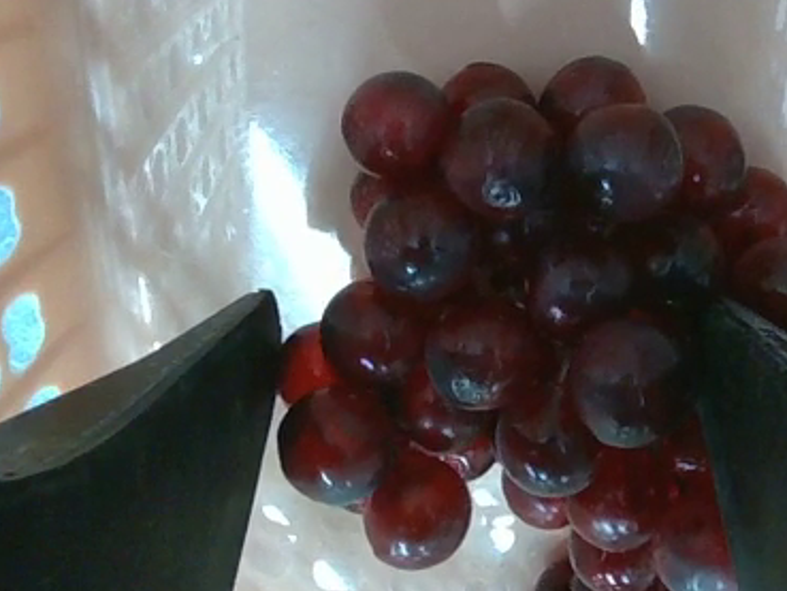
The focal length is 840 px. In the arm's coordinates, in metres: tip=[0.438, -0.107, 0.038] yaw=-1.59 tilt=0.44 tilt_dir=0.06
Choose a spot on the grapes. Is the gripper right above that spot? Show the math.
Grapes: pixel (547, 314)
Where the gripper would land: (482, 303)
Offset right in the picture ≈ 0.011 m
Offset up in the picture ≈ 0.012 m
Picture right, in the arm's axes = (cos(yaw), sin(yaw)) = (cos(-1.59), sin(-1.59)) = (-0.019, -1.000)
Picture up, in the arm's axes = (-sin(yaw), cos(yaw)) = (1.000, -0.019)
Move = offset right * picture right + offset up * picture up = 0.011 * (-0.019, -1.000) + 0.012 * (1.000, -0.019) = (0.012, -0.011) m
Target = tip + move = (0.438, -0.107) + (0.012, -0.011) = (0.450, -0.118) m
Distance to move = sqrt(0.012^2 + (-0.011)^2) = 0.016 m
Lined up (within 0.02 m)? 0.016 < 0.02, so yes
